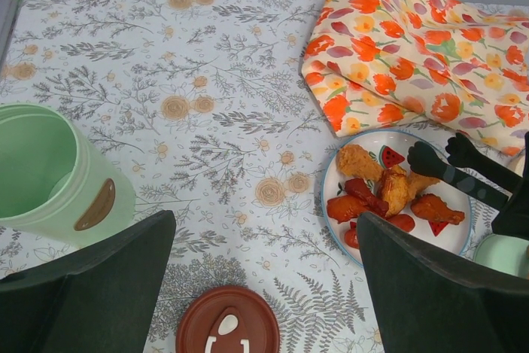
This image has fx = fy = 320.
**Question:** Which is farther from the fingertips of the gripper in this image, the orange flower cloth near (x=414, y=59) or the lid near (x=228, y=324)?
**Answer:** The orange flower cloth

**Question:** From the camera's view, to reach the lid, which way must the plate near (x=451, y=239) travel horizontally?
**Answer:** Left

**Question:** The lid is the goal: which vertical direction on screen gets the plate near (x=451, y=239) there?
**Answer:** Down

